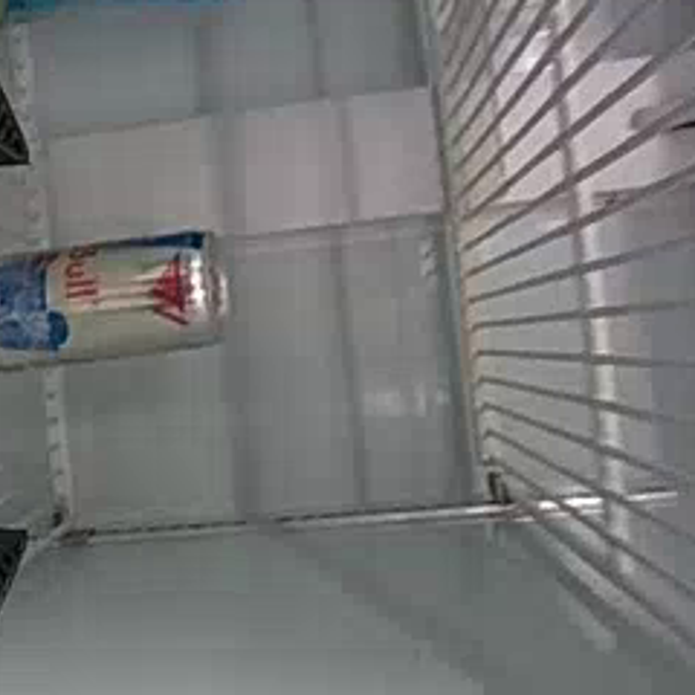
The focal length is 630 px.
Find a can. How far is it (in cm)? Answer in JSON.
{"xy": [117, 296], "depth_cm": 26.0}
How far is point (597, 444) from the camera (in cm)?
23.6
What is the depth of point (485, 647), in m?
0.224
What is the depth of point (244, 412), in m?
0.431
